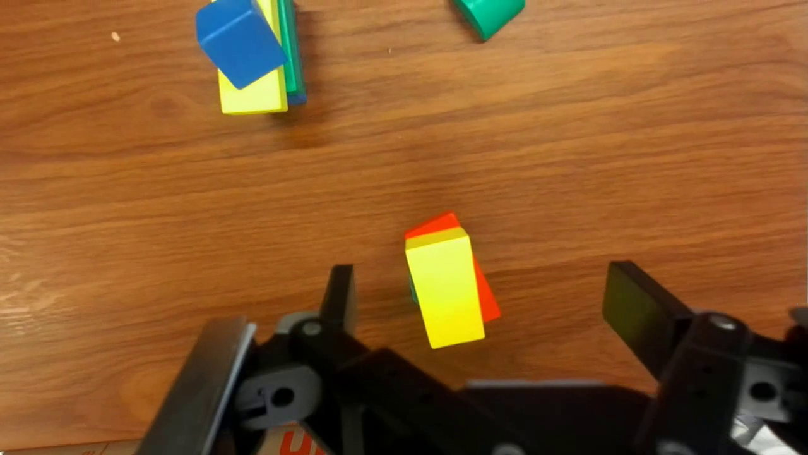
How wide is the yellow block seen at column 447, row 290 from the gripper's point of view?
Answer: 3.1 cm.
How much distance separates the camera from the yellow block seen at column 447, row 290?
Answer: 23.9 cm.
